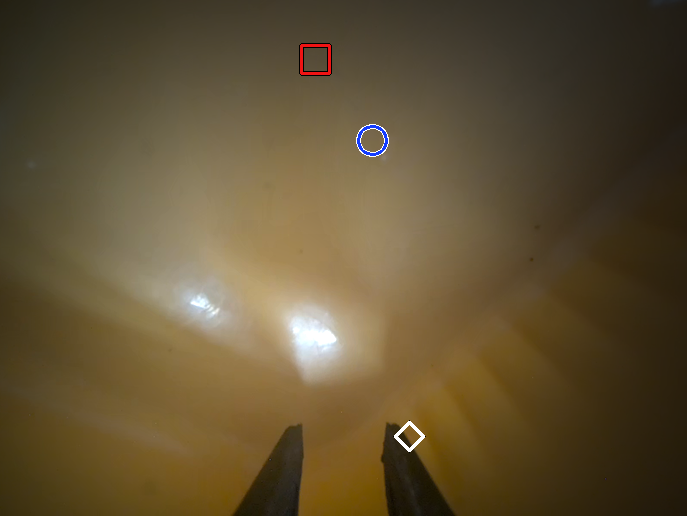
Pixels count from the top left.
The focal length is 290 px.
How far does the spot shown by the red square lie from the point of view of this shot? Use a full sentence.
Measured from the camera, the spot shown by the red square is 7.0 centimetres away.
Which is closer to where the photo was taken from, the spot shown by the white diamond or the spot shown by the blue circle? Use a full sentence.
The nearer to the camera, of the spot shown by the white diamond and the spot shown by the blue circle, is the spot shown by the blue circle.
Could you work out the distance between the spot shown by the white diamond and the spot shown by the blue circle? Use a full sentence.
The distance of the spot shown by the white diamond from the spot shown by the blue circle is about 9.3 centimetres.
